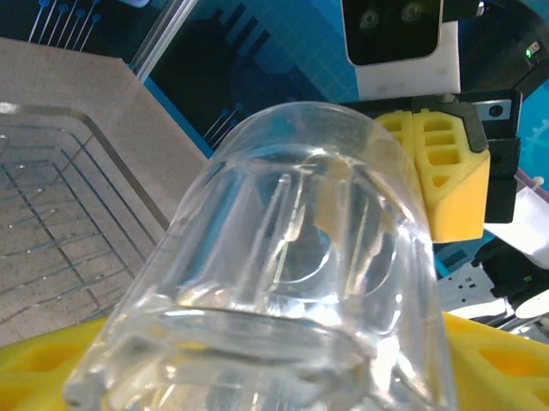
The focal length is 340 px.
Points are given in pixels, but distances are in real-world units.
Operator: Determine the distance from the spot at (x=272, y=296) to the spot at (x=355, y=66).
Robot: About 14.4 cm
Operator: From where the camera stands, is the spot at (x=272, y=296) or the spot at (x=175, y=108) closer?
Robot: The spot at (x=272, y=296)
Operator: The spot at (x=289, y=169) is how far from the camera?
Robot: About 7.6 cm
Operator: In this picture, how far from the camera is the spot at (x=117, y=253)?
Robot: About 47.4 cm
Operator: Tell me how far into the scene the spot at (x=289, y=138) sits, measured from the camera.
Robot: About 8.8 cm
